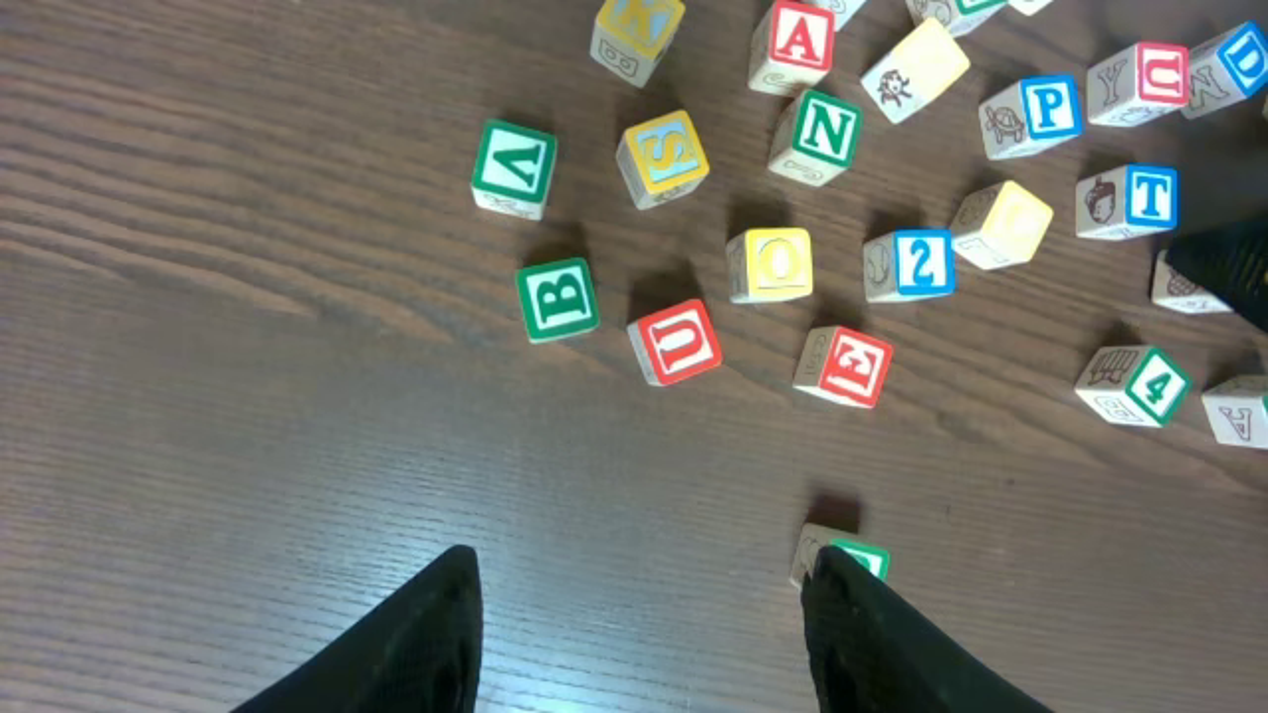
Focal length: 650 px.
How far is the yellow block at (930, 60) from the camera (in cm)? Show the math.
Physical span ≈ 2.8 cm
Opposite edges: (909, 36), (950, 82)
Span in the image = √((950 − 909)² + (82 − 36)²) = 62 px
Depth = focal length × physical span ÷ span in the image = 650 × 2.8 ÷ 62 = 29.4 cm
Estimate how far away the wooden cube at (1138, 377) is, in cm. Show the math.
Physical span ≈ 4.1 cm
Opposite edges: (1110, 420), (1157, 349)
Span in the image = √((1157 − 1110)² + (420 − 349)²) = 85 px
Depth = focal length × physical span ÷ span in the image = 650 × 4.1 ÷ 85 = 31.4 cm
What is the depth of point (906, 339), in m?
0.324
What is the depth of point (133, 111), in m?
0.268
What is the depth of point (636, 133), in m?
0.273
